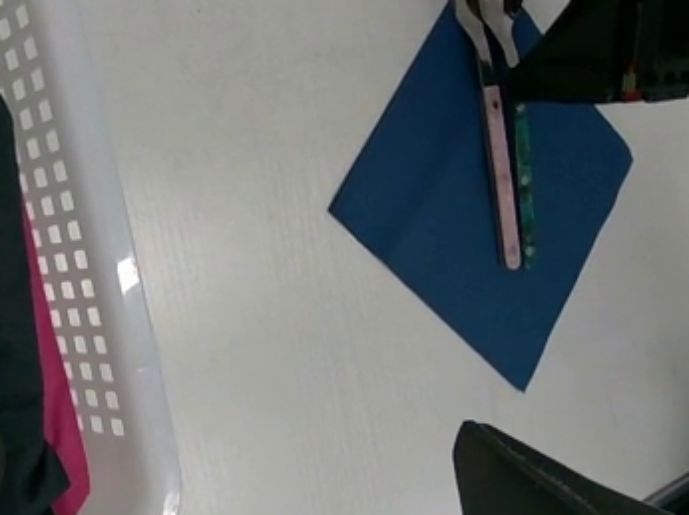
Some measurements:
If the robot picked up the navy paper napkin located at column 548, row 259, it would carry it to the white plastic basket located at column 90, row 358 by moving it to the left in the frame.
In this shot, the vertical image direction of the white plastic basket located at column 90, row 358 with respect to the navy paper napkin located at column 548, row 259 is down.
